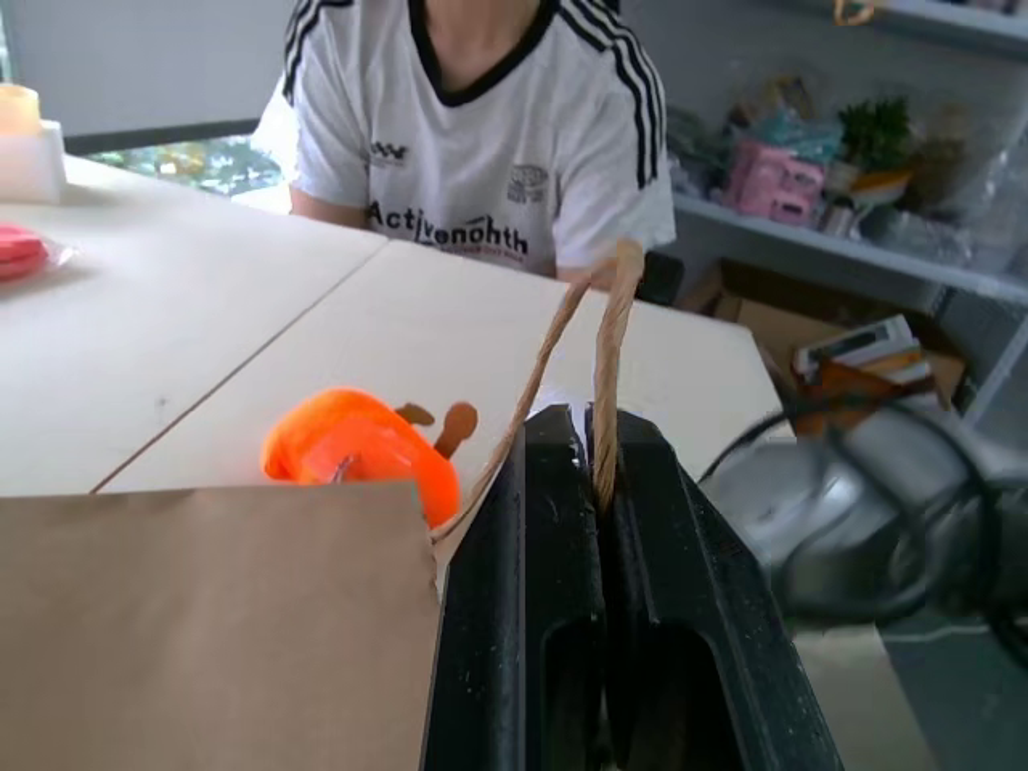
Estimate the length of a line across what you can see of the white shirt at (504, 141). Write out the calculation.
Real span ≈ 42.5 cm
Edge pixels: (296, 141), (665, 141)
Span in the image = 665 - 296 = 369 px
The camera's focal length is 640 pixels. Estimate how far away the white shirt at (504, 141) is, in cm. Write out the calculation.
Depth = focal length · real span / span in the image = 640 · 42.5 / 369 = 73.7 cm
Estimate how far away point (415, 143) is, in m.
0.743
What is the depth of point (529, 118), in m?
0.702
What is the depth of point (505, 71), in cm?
68.4
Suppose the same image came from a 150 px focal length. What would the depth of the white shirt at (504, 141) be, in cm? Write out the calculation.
Depth = focal length · real span / span in the image = 150 · 42.5 / 369 = 17.3 cm
